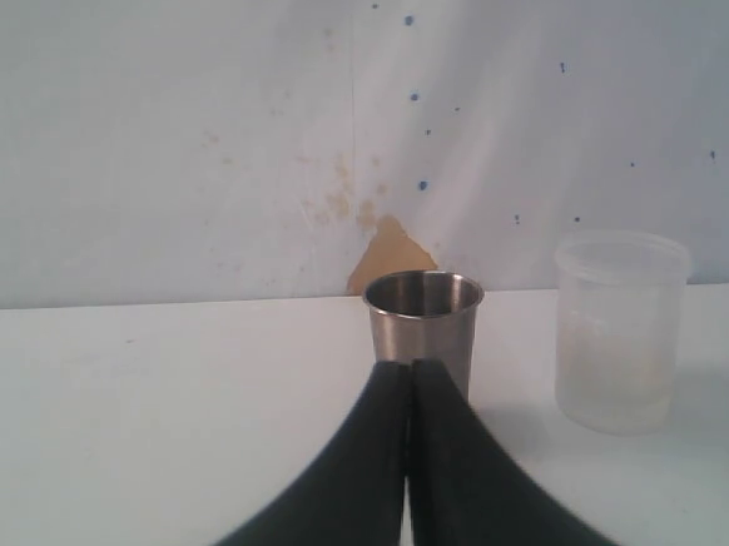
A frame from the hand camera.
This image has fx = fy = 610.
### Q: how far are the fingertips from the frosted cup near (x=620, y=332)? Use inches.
Around 14.3 in, I'd say.

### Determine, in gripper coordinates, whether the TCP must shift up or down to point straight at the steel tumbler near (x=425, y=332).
It's down in the gripper's frame.

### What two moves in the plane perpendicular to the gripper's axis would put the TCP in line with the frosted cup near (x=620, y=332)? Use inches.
Move the gripper 6.2 in to the right and 6.0 in down.

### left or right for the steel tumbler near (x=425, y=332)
Pretty sure it's right.

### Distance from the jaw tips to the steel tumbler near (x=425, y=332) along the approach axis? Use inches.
10.0 in from the fingertips.

